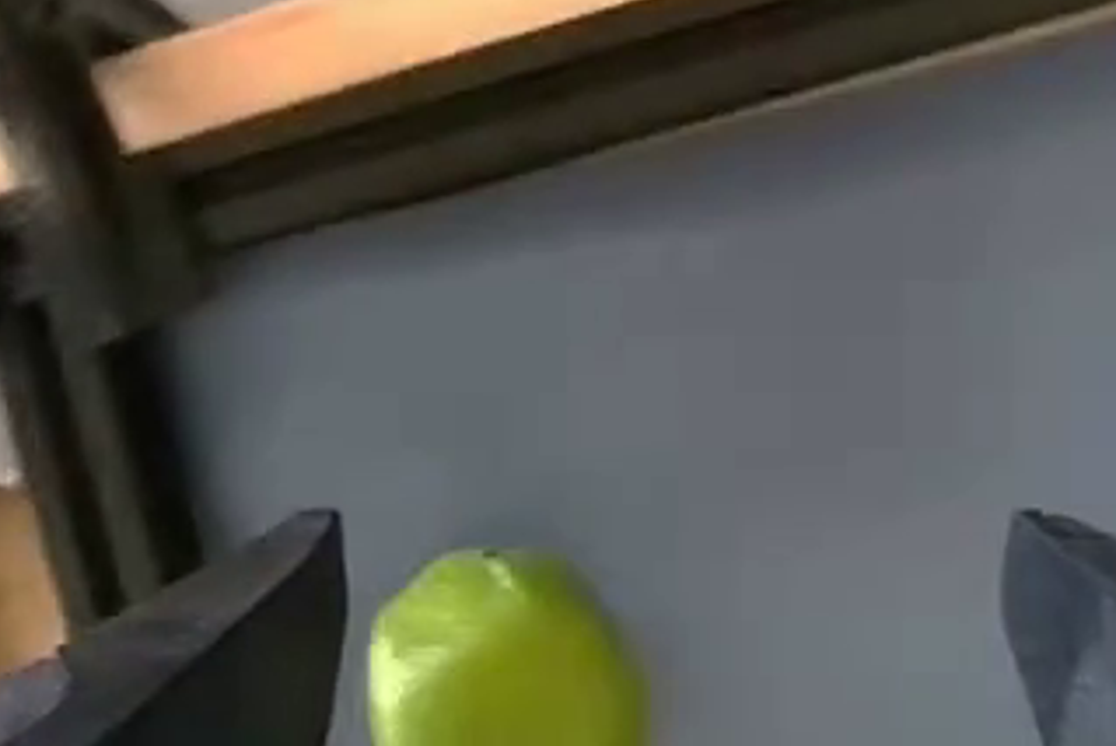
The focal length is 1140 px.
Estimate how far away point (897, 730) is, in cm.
20.9
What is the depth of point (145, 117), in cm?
20.7
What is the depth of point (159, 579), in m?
0.21
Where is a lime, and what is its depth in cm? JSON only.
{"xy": [509, 712], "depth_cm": 17.3}
